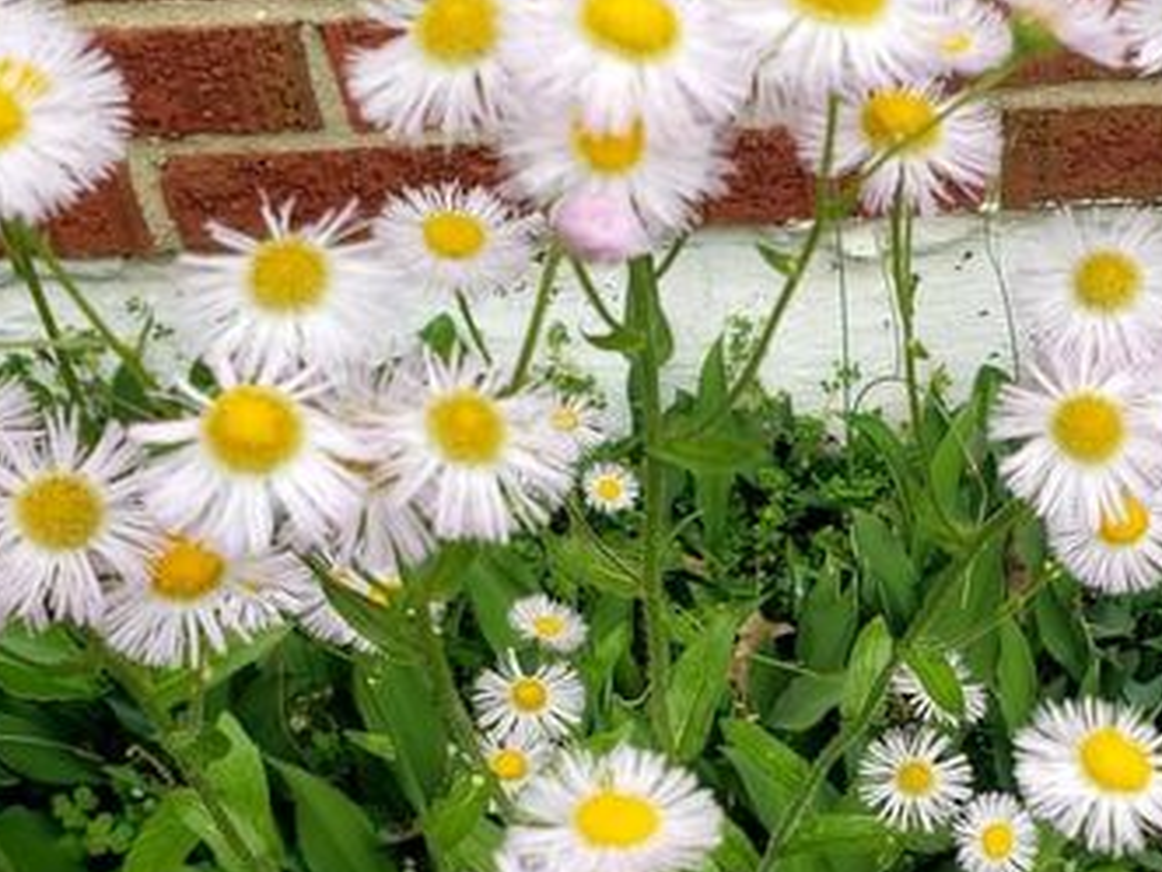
The actual distance between the thin stalk at (x=537, y=320) and the green stem at (x=869, y=705) is close to 172 millimeters.
Between the green stem at (x=869, y=705) and the thin stalk at (x=537, y=320), the greater distance from the camera belongs to the green stem.
